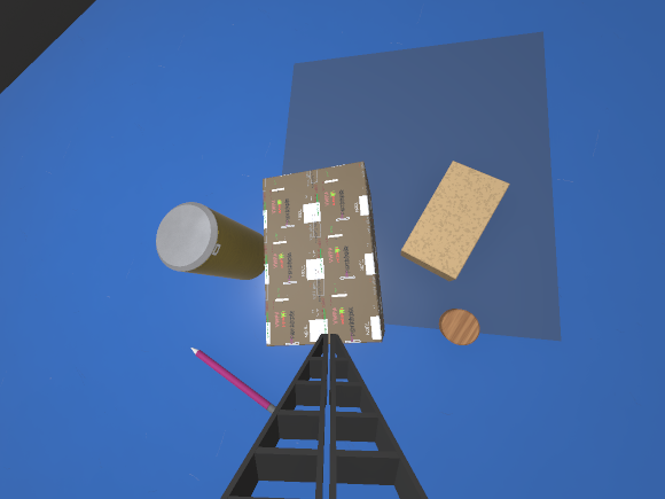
> Quick one: depth of the box at 321,257? Measure in inches.
10.1 inches
> What's the 3D distance the cylinder at 459,326 to the surface at 272,44? Measure in inches.
18.5 inches
> Give me the direct distance from the can at 209,243 to the box at 321,257. Measure in inches.
4.0 inches
> How much further away from here is the surface at 469,5 than the cylinder at 459,326? Measure in inches.
3.4 inches
